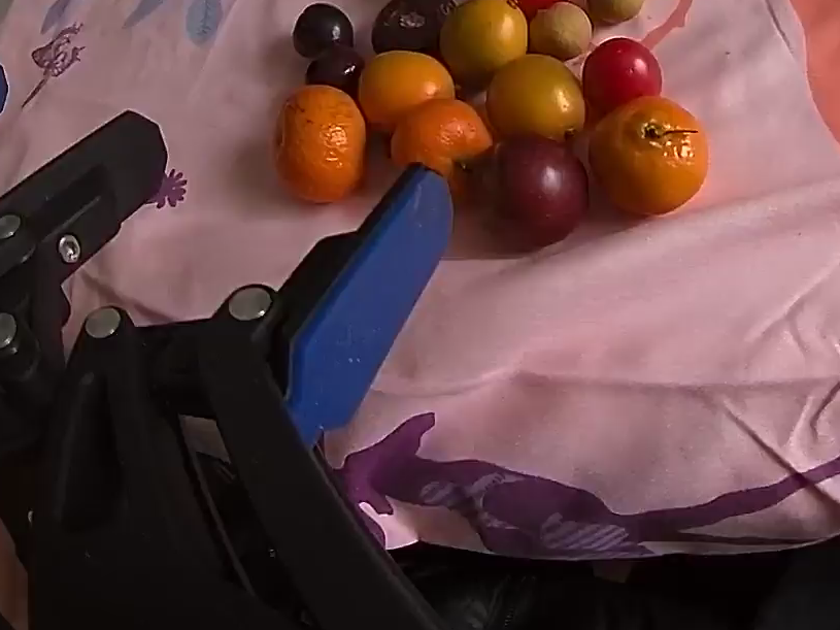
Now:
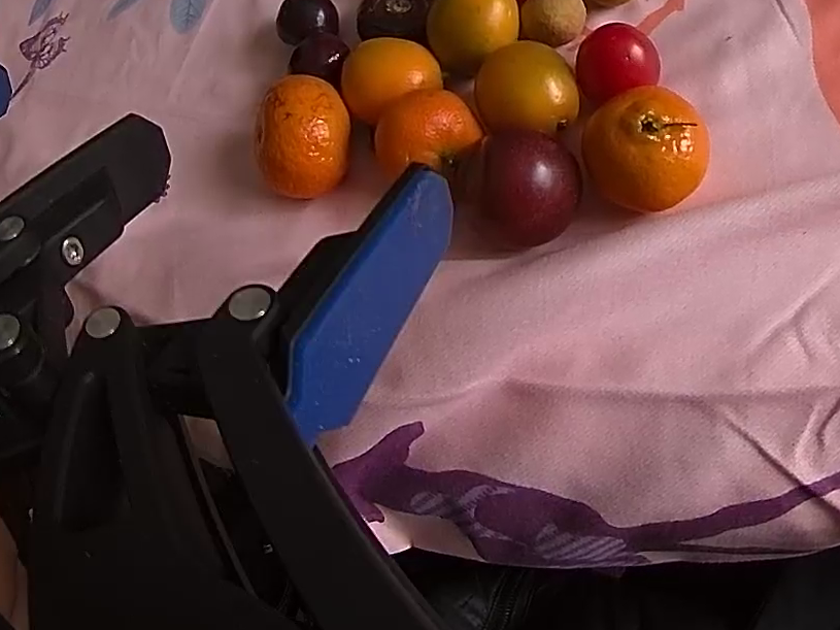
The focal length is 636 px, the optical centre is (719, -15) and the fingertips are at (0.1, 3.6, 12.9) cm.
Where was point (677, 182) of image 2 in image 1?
[679, 186]
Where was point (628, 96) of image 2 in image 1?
[631, 105]
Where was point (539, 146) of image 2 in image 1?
[549, 152]
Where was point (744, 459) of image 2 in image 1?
[742, 447]
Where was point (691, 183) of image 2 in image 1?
[692, 186]
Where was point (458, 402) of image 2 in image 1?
[471, 393]
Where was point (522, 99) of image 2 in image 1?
[532, 108]
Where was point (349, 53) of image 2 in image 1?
[365, 64]
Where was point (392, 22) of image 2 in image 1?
[406, 36]
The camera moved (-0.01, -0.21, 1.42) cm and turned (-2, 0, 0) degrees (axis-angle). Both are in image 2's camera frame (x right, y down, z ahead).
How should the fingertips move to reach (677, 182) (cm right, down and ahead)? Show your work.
In image 1: (679, 186)
Lens distortion: small
Corrected for the turn = (679, 186) rotated by (2, 0, 0) degrees = (679, 162)
Shift in y = 162 - 182 = -20 px
Pixels from centre = 162 - (-15) = 177 px
Depth = (focal length × move down - pixels from centre × move ahead) / shift = (636 × (-0.21) - 177 × 1.42) / (-20) = (-133.56 - 251.34) / (-20) = -384.9 / (-20) = 19.2 cm
Right of the camera ≈ -1.3 cm
Down from the camera ≈ 6.2 cm
Offset = (right, down, depth) - fingertips = (-1.3, 6.2, 19.2) - (0.1, 3.6, 12.9) = (-1.4, 2.6, 6.3) cm
Between the fingers? no
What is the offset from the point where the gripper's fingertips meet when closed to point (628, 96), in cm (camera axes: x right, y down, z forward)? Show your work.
In image 1: (631, 105)
Lens distortion: small
Corrected for the turn = (631, 105) rotated by (2, 0, 0) degrees = (632, 82)
Shift in y = 82 - 96 = -14 px
Pixels from centre = 82 - (-15) = 97 px
Depth = (focal length × move down - pixels from centre × move ahead) / shift = (636 × (-0.21) - 97 × 1.42) / (-14) = (-133.56 - 137.74) / (-14) = -271.3 / (-14) = 19.4 cm
Right of the camera = (x - centre x) × depth / focal length = (628 - 719) × 19.4 / 636 = -2.8 cm
Down from the camera = (y - centre y) × depth / focal length = (96 - (-15)) × 19.4 / 636 = 3.4 cm
Offset = (right, down, depth) - fingertips = (-2.8, 3.4, 19.4) - (0.1, 3.6, 12.9) = (-2.9, -0.2, 6.5) cm
Between the fingers? no
